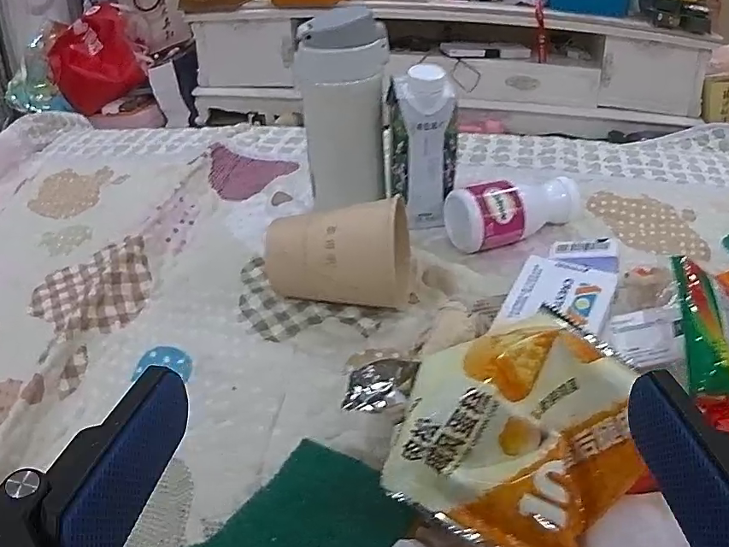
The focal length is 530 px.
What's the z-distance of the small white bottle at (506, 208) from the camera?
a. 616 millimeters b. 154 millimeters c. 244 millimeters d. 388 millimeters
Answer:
d.
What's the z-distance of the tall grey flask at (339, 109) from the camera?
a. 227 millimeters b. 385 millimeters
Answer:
b.
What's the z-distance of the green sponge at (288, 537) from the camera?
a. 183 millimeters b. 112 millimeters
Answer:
a.
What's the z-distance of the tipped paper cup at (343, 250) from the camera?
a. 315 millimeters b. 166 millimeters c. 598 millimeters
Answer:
a.
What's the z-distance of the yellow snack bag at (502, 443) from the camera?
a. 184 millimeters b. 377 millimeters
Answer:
a.
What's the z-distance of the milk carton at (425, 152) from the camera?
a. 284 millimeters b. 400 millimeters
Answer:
b.
